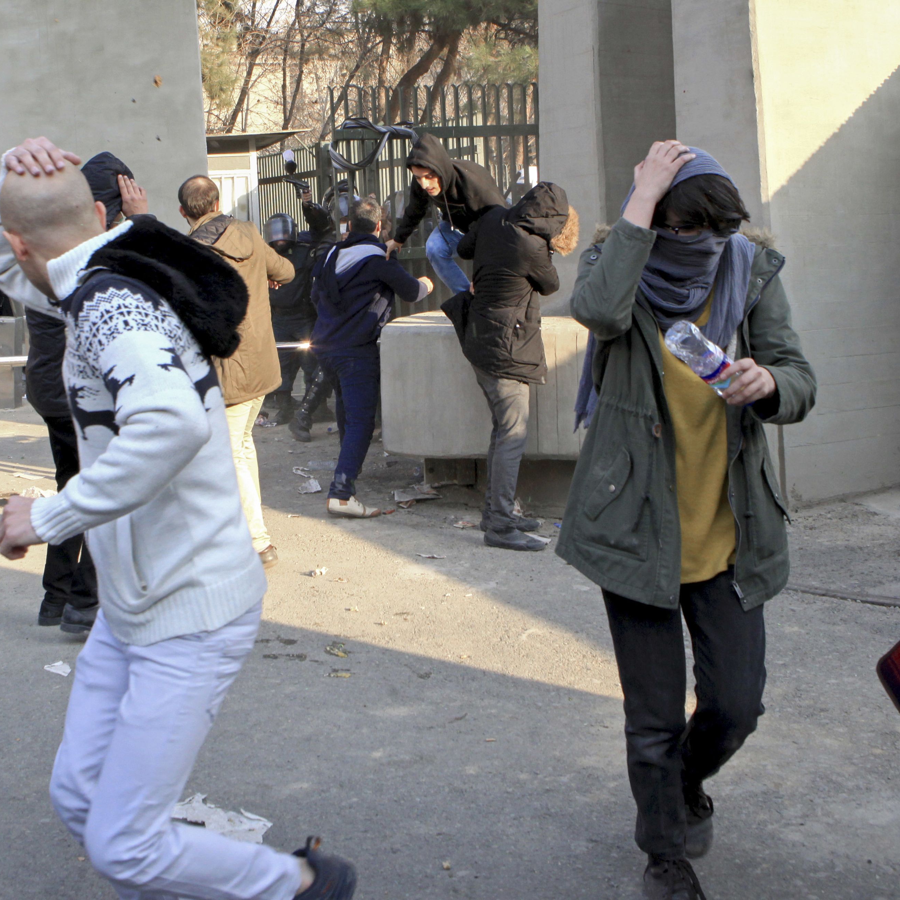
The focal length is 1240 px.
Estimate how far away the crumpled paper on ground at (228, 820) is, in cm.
347.1
